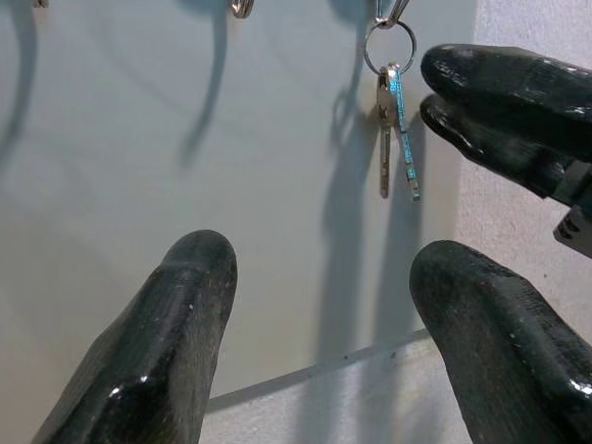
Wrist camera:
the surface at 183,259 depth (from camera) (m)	0.08
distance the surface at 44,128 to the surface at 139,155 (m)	0.03
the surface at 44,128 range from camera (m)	0.14
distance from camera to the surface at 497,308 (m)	0.07
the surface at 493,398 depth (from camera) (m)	0.07
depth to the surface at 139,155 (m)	0.15
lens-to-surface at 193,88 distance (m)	0.15
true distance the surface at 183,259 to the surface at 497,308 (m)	0.06
